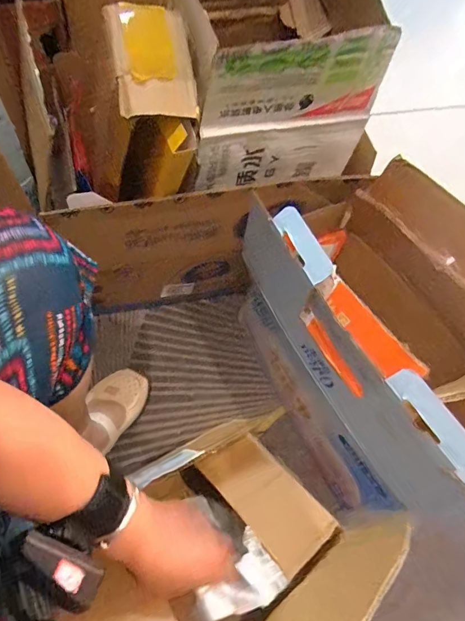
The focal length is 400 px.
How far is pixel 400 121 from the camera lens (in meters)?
1.165

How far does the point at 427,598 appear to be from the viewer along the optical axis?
609 millimetres

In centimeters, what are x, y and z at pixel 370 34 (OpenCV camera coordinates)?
(12.4, -25.8, 41.4)

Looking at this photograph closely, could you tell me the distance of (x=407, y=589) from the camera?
60.8cm

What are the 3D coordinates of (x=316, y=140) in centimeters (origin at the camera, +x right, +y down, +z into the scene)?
(9.6, -20.5, 52.1)

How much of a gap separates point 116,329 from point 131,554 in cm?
46.0

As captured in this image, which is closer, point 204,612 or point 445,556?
point 204,612

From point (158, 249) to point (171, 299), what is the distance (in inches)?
7.43

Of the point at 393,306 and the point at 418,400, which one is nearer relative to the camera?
the point at 418,400

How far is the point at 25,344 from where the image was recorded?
1.023ft

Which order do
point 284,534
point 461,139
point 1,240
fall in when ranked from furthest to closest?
point 461,139 > point 284,534 > point 1,240

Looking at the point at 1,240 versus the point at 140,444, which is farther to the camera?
the point at 140,444

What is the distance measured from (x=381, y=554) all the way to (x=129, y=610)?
226 mm

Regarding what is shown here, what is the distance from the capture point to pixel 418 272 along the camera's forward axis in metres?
0.626

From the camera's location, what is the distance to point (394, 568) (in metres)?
0.340

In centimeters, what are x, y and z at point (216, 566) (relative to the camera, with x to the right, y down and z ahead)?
(-1.6, 22.9, 34.3)

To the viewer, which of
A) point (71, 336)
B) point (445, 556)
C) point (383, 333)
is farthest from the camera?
point (445, 556)

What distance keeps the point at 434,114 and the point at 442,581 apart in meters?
1.083

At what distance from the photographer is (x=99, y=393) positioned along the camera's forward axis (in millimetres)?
620

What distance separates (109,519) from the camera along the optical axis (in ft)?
0.971

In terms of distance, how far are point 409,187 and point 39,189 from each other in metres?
0.513

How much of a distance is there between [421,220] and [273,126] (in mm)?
232

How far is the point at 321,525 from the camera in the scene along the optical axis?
432mm
